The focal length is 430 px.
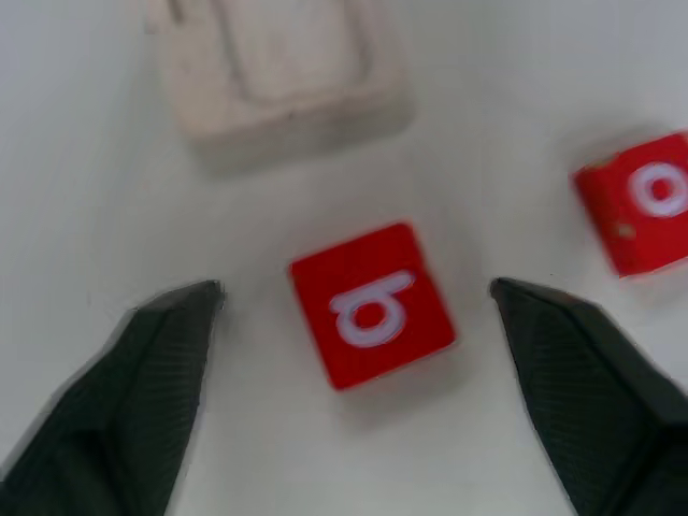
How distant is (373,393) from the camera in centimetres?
10.6

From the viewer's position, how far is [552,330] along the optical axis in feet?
0.249

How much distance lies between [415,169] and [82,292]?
0.305ft

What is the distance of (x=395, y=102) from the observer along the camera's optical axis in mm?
117

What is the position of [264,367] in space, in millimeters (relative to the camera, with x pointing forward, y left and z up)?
(106, 18, -27)

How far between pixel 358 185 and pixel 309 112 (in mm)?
23

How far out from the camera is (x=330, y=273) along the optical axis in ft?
0.332

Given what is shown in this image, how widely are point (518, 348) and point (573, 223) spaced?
0.050m

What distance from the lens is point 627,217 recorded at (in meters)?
0.110

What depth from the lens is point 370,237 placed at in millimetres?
103

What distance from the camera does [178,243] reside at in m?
0.110

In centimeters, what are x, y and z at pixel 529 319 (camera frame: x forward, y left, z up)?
(8.5, -3.8, -1.2)

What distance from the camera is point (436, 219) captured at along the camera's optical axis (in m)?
0.116

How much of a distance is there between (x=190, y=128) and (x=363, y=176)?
46 millimetres

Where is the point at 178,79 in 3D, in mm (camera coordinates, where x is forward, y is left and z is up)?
(106, 40, 45)

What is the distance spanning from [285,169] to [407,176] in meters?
0.033

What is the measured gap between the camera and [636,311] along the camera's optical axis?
0.115 m
